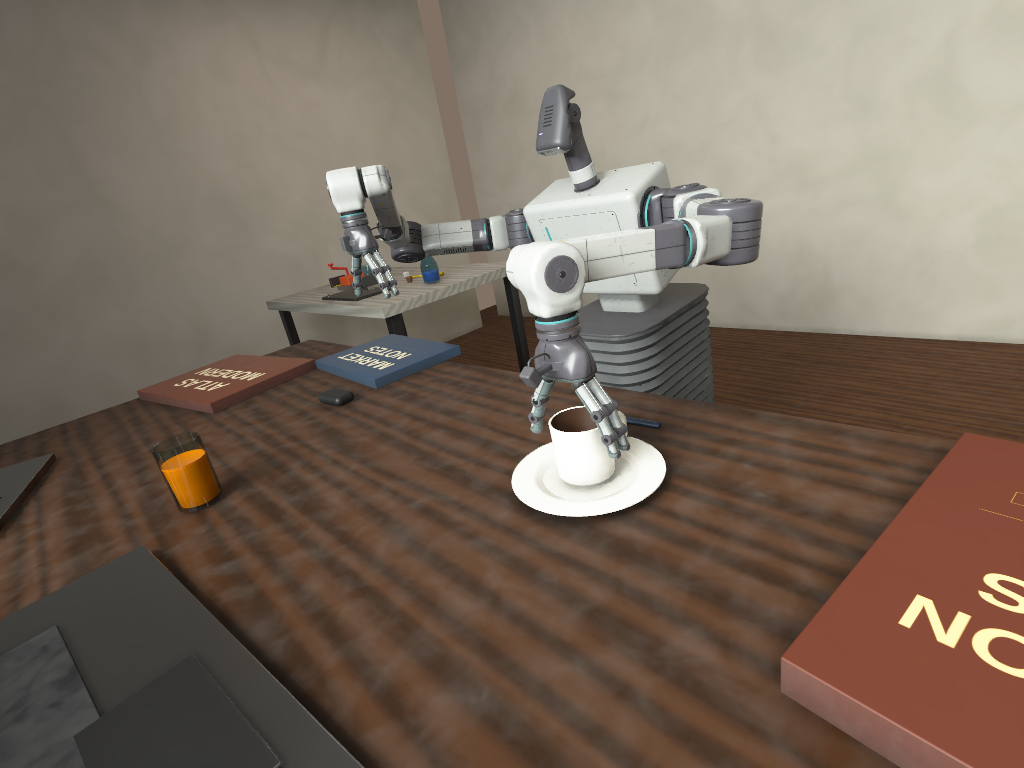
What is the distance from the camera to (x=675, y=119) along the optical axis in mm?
3344

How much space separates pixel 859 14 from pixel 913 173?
0.815m

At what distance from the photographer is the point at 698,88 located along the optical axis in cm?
318.4

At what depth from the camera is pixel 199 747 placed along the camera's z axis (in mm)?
460

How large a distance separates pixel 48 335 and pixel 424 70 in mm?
3114

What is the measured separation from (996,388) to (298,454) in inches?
109.44

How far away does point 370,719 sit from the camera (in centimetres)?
48.1

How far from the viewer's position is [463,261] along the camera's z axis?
4624 millimetres

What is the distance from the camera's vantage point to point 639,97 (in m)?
3.449

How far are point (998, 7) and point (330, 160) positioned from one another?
11.951 ft

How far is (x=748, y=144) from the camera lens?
3109mm

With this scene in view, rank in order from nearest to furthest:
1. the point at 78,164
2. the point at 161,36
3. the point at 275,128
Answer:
the point at 78,164 < the point at 161,36 < the point at 275,128

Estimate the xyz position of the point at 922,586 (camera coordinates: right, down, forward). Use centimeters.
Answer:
(36.0, 17.8, 46.1)

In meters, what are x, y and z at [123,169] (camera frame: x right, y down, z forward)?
(-2.125, -1.173, 2.876)

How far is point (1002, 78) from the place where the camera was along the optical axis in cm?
231.8

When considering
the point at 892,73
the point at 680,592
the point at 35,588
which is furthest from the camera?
the point at 892,73

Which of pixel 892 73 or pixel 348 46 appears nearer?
pixel 892 73

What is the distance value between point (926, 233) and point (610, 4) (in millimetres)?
2325

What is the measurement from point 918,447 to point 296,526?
2.961 ft

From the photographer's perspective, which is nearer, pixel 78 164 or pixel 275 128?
pixel 78 164

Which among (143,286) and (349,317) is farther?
(349,317)

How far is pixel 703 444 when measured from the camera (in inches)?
32.45

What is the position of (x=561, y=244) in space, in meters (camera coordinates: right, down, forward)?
(0.060, -0.170, 0.640)
